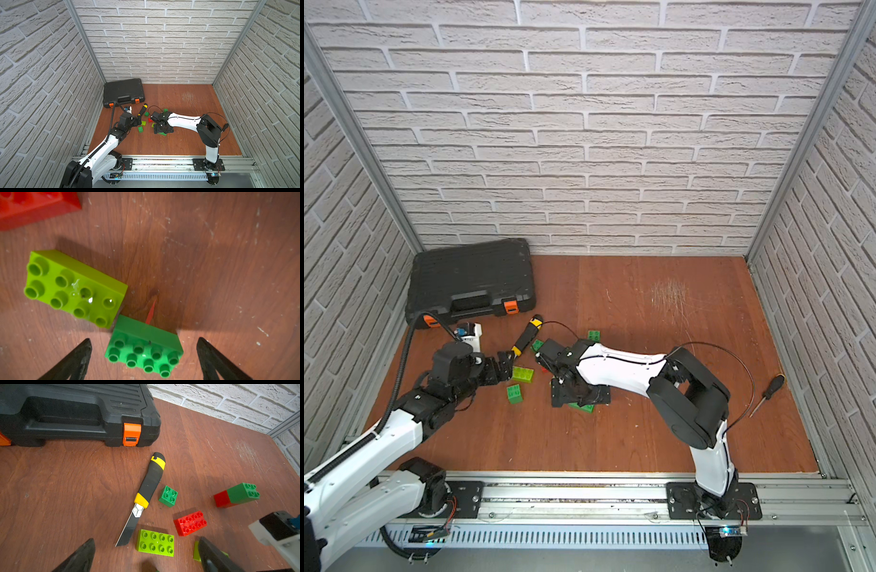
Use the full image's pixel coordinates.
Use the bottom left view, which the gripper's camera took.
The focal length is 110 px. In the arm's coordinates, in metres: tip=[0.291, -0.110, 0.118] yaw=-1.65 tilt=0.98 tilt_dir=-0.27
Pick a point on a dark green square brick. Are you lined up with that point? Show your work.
Dark green square brick: at (168, 496)
Where the gripper would land if it went straight down: (130, 540)
Gap right in the image ≈ 0.071 m
Gap up in the image ≈ 0.077 m
Image right, in the arm's axes = (cos(yaw), sin(yaw)) = (cos(-1.65), sin(-1.65)) = (-0.079, -0.997)
Image up, in the arm's axes = (-sin(yaw), cos(yaw)) = (0.997, -0.079)
Move = gap right × image right + gap up × image up = 0.071 × (-0.079, -0.997) + 0.077 × (0.997, -0.079) = (0.071, -0.077) m
Goal = tip + move = (0.291, -0.110) + (0.071, -0.077) = (0.362, -0.187) m
Distance to move = √(0.071² + (-0.077)²) = 0.105 m
Lined up (within 0.02 m)? 0.105 ≥ 0.02, so no
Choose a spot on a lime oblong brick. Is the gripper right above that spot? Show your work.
Lime oblong brick: at (155, 542)
Where the gripper would land if it went straight down: (130, 540)
Gap right in the image ≈ 0.039 m
Gap up in the image ≈ -0.003 m
Image right, in the arm's axes = (cos(yaw), sin(yaw)) = (cos(-1.65), sin(-1.65)) = (-0.079, -0.997)
Image up, in the arm's axes = (-sin(yaw), cos(yaw)) = (0.997, -0.079)
Move = gap right × image right + gap up × image up = 0.039 × (-0.079, -0.997) + (-0.003) × (0.997, -0.079) = (-0.006, -0.039) m
Goal = tip + move = (0.291, -0.110) + (-0.006, -0.039) = (0.285, -0.149) m
Distance to move = √((-0.006)² + (-0.039)²) = 0.039 m
Lined up (within 0.02 m)? 0.039 ≥ 0.02, so no
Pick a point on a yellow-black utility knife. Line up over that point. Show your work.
Yellow-black utility knife: at (148, 487)
Where the gripper would land if it went straight down: (130, 540)
Gap right in the image ≈ 0.028 m
Gap up in the image ≈ 0.092 m
Image right, in the arm's axes = (cos(yaw), sin(yaw)) = (cos(-1.65), sin(-1.65)) = (-0.079, -0.997)
Image up, in the arm's axes = (-sin(yaw), cos(yaw)) = (0.997, -0.079)
Move = gap right × image right + gap up × image up = 0.028 × (-0.079, -0.997) + 0.092 × (0.997, -0.079) = (0.090, -0.035) m
Goal = tip + move = (0.291, -0.110) + (0.090, -0.035) = (0.381, -0.145) m
Distance to move = √(0.090² + (-0.035)²) = 0.097 m
Lined up before moving (within 0.02 m)? 0.097 ≥ 0.02, so no
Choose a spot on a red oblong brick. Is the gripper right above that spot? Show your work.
Red oblong brick: at (190, 523)
Where the gripper would land if it went straight down: (130, 540)
Gap right in the image ≈ 0.118 m
Gap up in the image ≈ 0.029 m
Image right, in the arm's axes = (cos(yaw), sin(yaw)) = (cos(-1.65), sin(-1.65)) = (-0.079, -0.997)
Image up, in the arm's axes = (-sin(yaw), cos(yaw)) = (0.997, -0.079)
Move = gap right × image right + gap up × image up = 0.118 × (-0.079, -0.997) + 0.029 × (0.997, -0.079) = (0.020, -0.120) m
Goal = tip + move = (0.291, -0.110) + (0.020, -0.120) = (0.311, -0.230) m
Distance to move = √(0.020² + (-0.120)²) = 0.122 m
Lined up (within 0.02 m)? 0.122 ≥ 0.02, so no
